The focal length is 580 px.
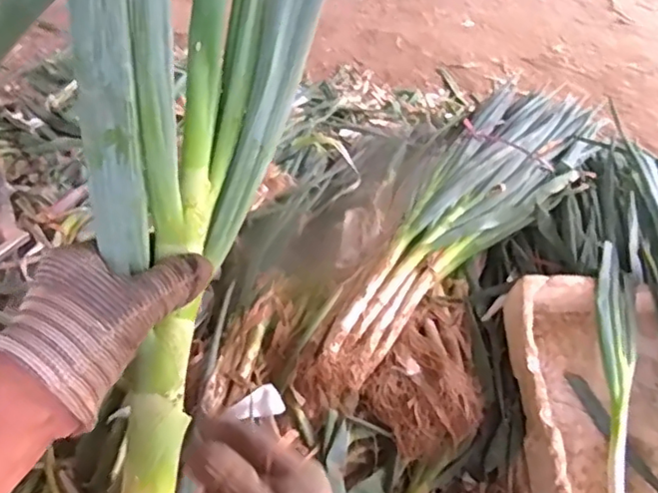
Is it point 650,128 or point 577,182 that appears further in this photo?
point 650,128

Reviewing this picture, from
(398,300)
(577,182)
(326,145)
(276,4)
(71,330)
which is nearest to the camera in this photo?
(71,330)

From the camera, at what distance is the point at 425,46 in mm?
2242

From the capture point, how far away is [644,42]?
2183 mm

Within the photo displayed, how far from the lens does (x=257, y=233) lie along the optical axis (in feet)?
3.794

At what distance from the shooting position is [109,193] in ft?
0.971

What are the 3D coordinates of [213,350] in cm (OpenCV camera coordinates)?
(-19.5, 17.5, 97.0)

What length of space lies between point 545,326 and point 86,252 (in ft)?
2.821

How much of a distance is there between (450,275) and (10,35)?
2.901 ft

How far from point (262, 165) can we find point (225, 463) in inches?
7.06

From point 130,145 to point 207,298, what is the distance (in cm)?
81.7

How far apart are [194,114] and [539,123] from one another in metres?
1.061

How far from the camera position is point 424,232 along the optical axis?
104.9cm

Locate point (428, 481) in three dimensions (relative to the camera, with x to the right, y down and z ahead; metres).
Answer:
(0.160, 0.379, 0.946)

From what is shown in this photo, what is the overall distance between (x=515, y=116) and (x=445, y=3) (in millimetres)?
1492

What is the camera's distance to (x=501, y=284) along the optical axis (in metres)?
1.069

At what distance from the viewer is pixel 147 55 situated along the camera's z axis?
11.63 inches

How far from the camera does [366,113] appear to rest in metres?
1.765

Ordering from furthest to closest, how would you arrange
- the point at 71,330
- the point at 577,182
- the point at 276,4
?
the point at 577,182, the point at 276,4, the point at 71,330

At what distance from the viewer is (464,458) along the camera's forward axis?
95.3 centimetres

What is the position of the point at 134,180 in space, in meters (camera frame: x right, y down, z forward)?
(-0.101, -0.034, 0.297)

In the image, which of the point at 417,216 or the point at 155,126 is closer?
the point at 155,126

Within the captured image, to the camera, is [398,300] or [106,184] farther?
[398,300]
